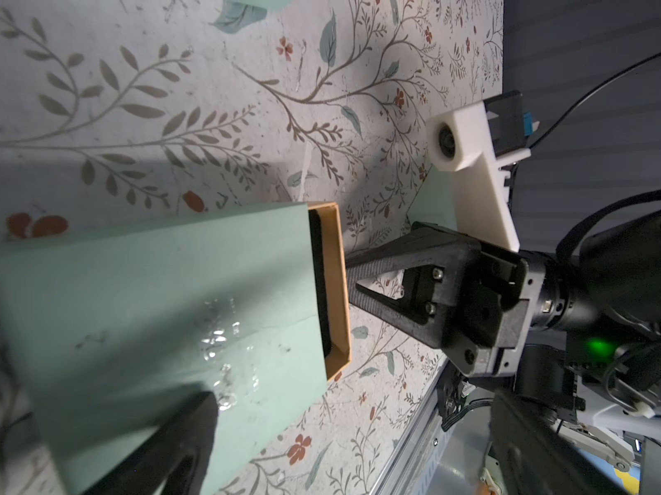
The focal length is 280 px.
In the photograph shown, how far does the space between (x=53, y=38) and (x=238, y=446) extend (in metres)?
0.142

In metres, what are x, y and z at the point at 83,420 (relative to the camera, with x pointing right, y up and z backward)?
(-0.062, -0.041, -0.075)

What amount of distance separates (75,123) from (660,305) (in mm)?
258

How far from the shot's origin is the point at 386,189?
23.6cm

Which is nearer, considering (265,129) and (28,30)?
(28,30)

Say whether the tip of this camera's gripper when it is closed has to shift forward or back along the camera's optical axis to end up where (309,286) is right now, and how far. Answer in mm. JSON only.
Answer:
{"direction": "forward", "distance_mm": 32}

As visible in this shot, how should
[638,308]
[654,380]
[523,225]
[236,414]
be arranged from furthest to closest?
[523,225] → [654,380] → [638,308] → [236,414]

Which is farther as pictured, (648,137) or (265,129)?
(648,137)

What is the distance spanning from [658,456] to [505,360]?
2.517 feet

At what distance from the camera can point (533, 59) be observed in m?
0.494

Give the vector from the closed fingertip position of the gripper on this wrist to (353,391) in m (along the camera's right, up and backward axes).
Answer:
(0.012, -0.059, -0.129)

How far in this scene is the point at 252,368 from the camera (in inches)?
4.38

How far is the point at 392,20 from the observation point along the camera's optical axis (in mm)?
224

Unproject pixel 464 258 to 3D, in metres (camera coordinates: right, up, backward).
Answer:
(0.074, -0.006, -0.147)

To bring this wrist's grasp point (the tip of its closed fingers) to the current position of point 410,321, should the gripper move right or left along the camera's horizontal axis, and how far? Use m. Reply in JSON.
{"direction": "right", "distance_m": 0.040}

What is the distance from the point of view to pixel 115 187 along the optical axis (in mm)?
106

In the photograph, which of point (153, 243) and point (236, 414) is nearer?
point (153, 243)

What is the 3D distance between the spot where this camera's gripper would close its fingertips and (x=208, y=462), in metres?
0.049

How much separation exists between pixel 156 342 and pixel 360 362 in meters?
0.173

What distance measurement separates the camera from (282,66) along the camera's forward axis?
0.152m

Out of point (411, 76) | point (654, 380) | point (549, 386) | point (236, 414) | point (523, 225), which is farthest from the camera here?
point (523, 225)

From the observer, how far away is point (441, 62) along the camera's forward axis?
0.987 feet

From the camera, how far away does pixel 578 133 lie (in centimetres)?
47.9

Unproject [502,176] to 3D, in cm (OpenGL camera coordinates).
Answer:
(9.8, 3.7, -15.0)

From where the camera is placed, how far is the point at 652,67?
1.312 ft

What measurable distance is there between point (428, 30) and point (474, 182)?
0.674 ft

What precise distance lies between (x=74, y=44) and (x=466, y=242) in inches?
6.91
